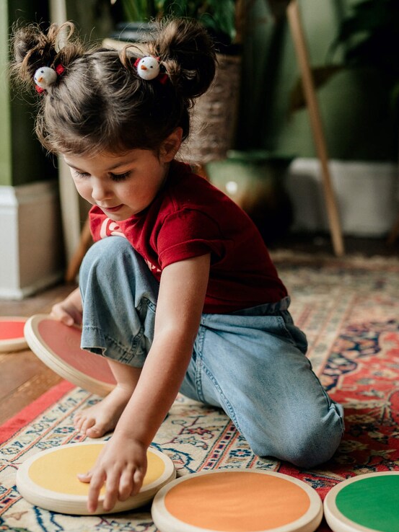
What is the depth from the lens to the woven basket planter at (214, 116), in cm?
218.9
